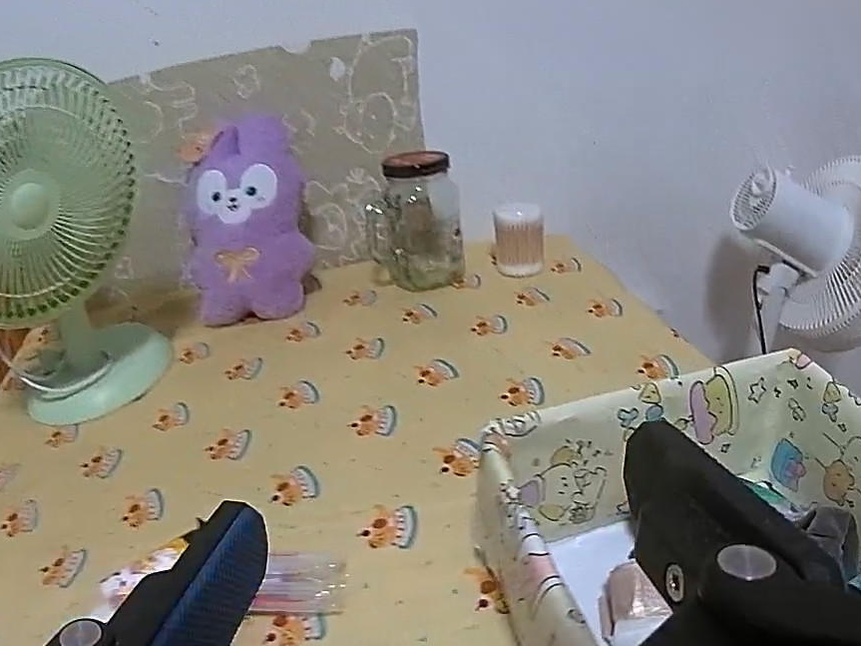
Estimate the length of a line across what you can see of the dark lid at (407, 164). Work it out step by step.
True size ≈ 6.9 cm
Endpoints: (382, 166), (449, 162)
Apparent size = √((449 − 382)² + (166 − 162)²) = 67 px
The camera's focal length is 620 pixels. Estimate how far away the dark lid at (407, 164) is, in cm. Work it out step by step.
Distance from the camera = focal length × true size / apparent size = 620 × 6.9 / 67 = 63.9 cm
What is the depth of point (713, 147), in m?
0.836
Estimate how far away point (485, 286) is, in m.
0.669
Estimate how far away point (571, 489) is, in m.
0.311
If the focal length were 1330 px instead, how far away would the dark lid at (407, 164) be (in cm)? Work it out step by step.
Distance from the camera = focal length × true size / apparent size = 1330 × 6.9 / 67 = 137.0 cm
